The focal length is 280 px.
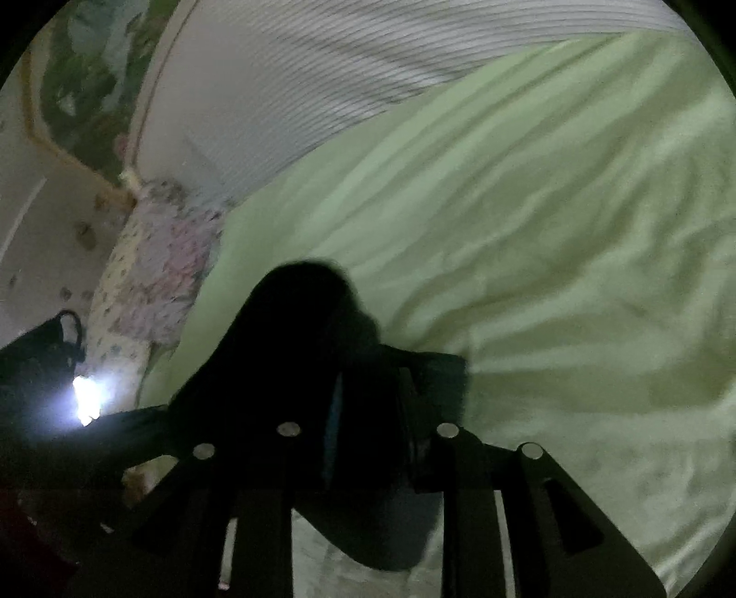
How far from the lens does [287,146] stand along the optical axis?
0.41 m

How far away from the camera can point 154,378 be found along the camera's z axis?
528 millimetres

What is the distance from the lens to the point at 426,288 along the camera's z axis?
20.8 cm

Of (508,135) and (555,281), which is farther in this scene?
(508,135)

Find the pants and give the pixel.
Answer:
[299, 322]

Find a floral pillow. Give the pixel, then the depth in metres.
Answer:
(157, 276), 0.541 metres

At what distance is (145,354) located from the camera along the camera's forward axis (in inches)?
22.05

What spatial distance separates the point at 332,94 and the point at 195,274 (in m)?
0.50

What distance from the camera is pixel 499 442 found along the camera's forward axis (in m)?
0.12

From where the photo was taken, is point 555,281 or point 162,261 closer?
point 555,281

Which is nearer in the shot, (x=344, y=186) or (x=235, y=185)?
(x=344, y=186)

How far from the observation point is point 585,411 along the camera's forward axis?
0.318 feet

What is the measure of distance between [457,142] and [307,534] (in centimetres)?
38.0

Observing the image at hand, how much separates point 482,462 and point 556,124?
0.25 metres

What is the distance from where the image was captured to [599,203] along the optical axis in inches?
4.91

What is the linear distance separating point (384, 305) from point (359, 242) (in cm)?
8.1

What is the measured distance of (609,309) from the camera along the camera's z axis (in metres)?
0.10

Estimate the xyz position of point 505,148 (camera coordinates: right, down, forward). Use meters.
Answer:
(0.120, -0.135, 0.195)

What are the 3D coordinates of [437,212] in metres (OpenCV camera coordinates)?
(0.061, -0.079, 0.229)
